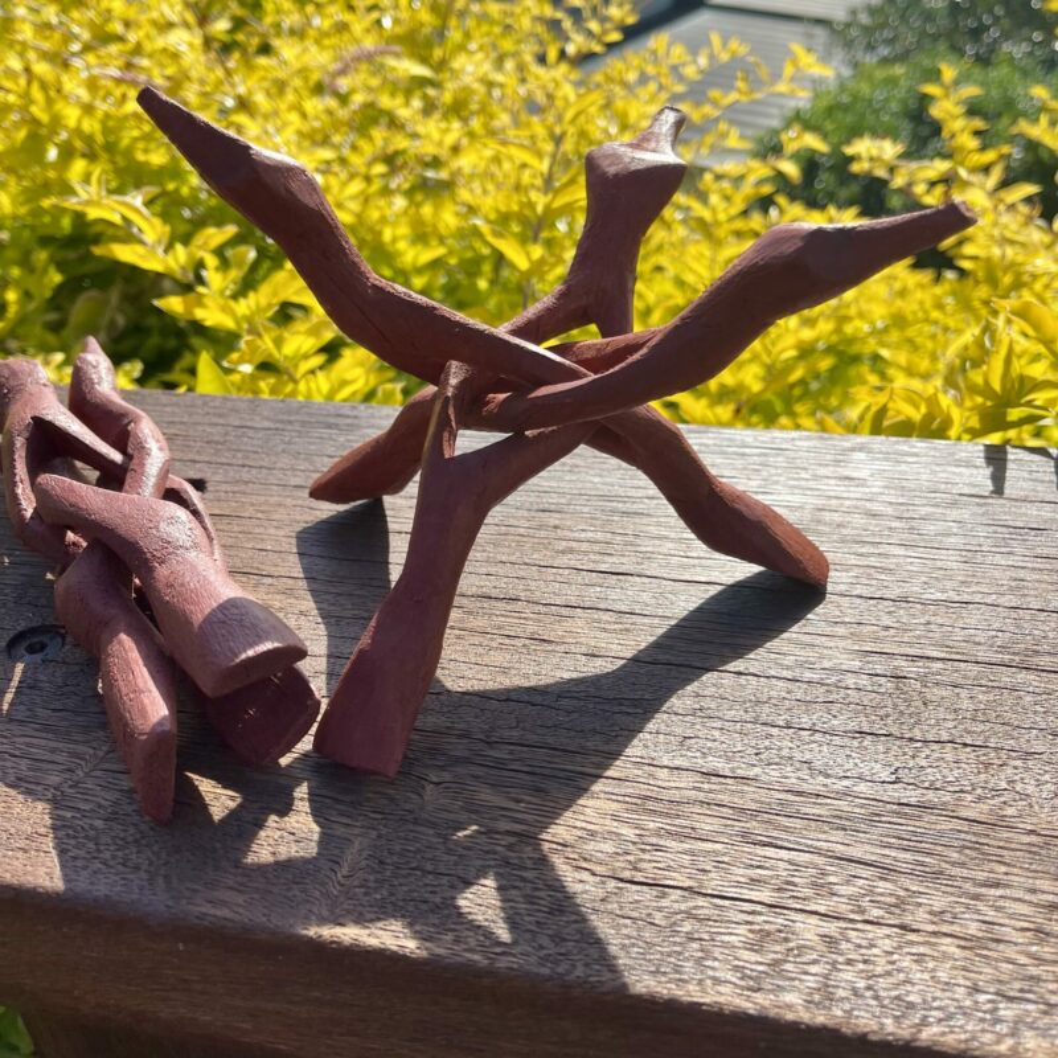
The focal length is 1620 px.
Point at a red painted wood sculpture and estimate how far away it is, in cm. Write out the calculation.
Location: (536, 386)
Opposite edges: (311, 492), (966, 208)
Size in pixels = sqrt((966 - 311)**2 + (492 - 208)**2) = 714 px
Actual size ~ 14.6 cm
Depth = focal length * actual size / size in pixels = 1620 * 14.6 / 714 = 33.1 cm
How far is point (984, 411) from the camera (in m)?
0.489
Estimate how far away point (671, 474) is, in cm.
37.0
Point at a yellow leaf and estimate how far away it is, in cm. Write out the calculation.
Location: (138, 257)
Opposite edges: (93, 246), (180, 271)
Size in pixels = sqrt((180 - 93)**2 + (271 - 246)**2) = 91 px
Actual size ~ 2.9 cm
Depth = focal length * actual size / size in pixels = 1620 * 2.9 / 91 = 51.6 cm
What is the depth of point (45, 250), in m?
0.644
